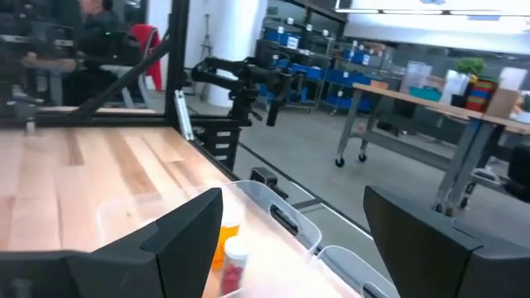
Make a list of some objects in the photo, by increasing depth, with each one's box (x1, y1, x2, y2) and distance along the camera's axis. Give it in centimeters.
1. clear plastic bin: [314, 246, 399, 298]; 26.3 cm
2. clear bottle: [220, 237, 249, 296]; 27.2 cm
3. clear plastic bin: [96, 181, 321, 297]; 35.9 cm
4. cardboard box: [484, 89, 519, 119]; 206.0 cm
5. blue storage bin: [409, 87, 441, 102]; 239.4 cm
6. gray metal workbench: [335, 84, 494, 215]; 252.1 cm
7. metal shelving unit: [323, 41, 402, 115]; 436.5 cm
8. blue storage bin: [343, 50, 367, 64]; 462.9 cm
9. metal shelving unit: [262, 17, 335, 113]; 493.2 cm
10. blue storage bin: [327, 70, 371, 87]; 504.3 cm

